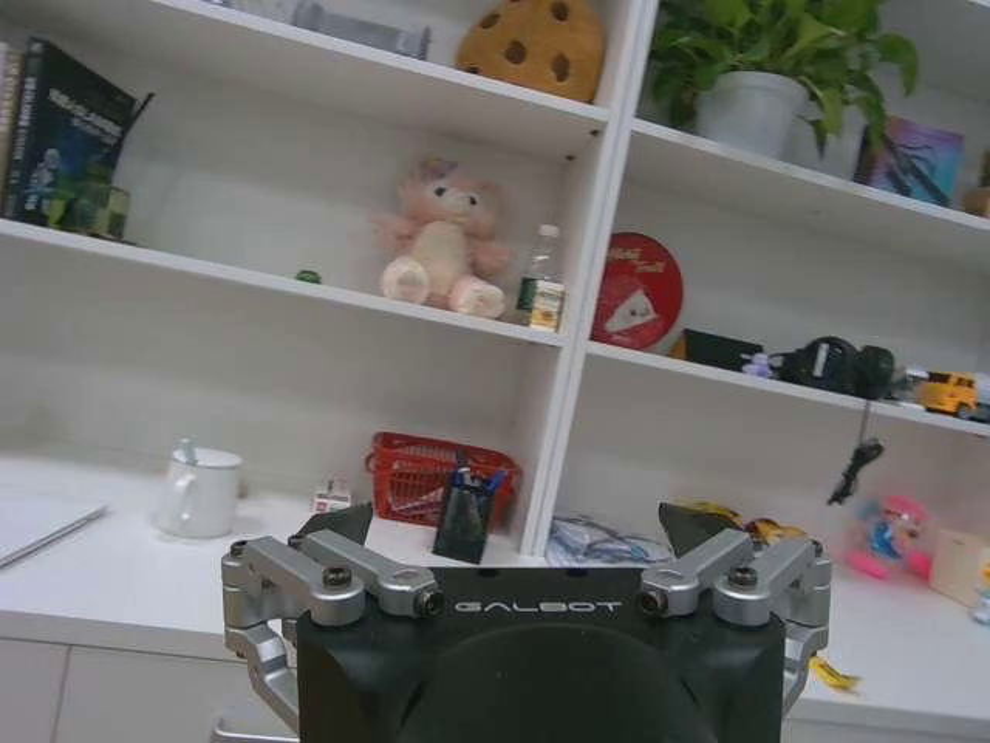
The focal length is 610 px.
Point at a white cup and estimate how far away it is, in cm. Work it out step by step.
Location: (197, 503)
Edge pixels: (166, 486), (236, 500)
Span in pixels = sqrt((236 - 166)**2 + (500 - 486)**2) = 71 px
True span ~ 8.6 cm
Depth = focal length * true span / span in pixels = 610 * 8.6 / 71 = 73.9 cm
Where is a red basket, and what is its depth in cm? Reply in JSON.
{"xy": [410, 468], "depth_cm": 95.6}
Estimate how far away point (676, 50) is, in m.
1.017
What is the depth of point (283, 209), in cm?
107.4
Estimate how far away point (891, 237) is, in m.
1.168
